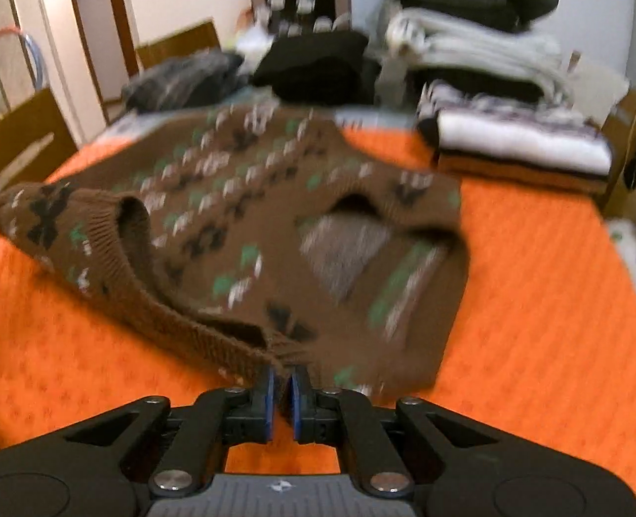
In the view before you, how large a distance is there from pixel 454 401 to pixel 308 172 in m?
0.275

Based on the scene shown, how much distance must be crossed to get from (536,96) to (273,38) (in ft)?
2.261

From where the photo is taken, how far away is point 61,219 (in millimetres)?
224

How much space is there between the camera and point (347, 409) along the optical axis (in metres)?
0.084

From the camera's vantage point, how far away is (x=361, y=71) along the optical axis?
20.95 inches

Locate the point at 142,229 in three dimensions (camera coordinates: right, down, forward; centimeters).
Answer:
(-10.7, -1.9, 20.7)

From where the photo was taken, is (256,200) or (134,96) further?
(134,96)

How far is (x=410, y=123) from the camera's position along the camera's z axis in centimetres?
53.5

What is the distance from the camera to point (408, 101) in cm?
61.1

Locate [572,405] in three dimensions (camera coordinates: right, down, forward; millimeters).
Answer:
(183, 98, 200)

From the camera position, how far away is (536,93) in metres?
0.478

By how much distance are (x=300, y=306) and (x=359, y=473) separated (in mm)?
201

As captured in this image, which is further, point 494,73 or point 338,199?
point 494,73

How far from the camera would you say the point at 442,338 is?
243mm

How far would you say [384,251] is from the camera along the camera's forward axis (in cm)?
30.7

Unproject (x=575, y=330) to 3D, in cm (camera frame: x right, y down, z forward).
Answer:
(21.6, 5.4, 24.8)

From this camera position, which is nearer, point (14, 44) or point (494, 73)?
point (494, 73)

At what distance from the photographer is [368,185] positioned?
370mm

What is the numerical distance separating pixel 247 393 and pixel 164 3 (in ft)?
4.907

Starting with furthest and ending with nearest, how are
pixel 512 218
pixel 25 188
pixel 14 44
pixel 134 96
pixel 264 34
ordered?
pixel 14 44 > pixel 264 34 > pixel 134 96 > pixel 512 218 > pixel 25 188

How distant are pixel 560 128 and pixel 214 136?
45.3cm

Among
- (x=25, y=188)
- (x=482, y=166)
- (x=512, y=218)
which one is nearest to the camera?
(x=25, y=188)

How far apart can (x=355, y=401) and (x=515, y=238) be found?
0.309 meters
